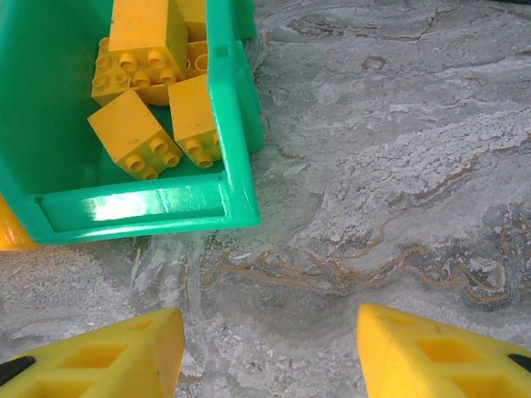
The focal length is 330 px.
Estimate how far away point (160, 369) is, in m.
0.075
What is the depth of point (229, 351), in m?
0.163
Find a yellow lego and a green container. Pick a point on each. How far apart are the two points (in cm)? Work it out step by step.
Yellow lego: at (137, 143), depth ≈ 17.3 cm
Green container: at (52, 201), depth ≈ 15.6 cm
Difference across the image ≈ 4.7 cm
Depth difference = 17.3 - 15.6 = 1.7 cm
Total distance = √(difference across the image² + depth difference²) = √(4.7² + 1.7²) = 5.0 cm
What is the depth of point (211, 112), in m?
0.172
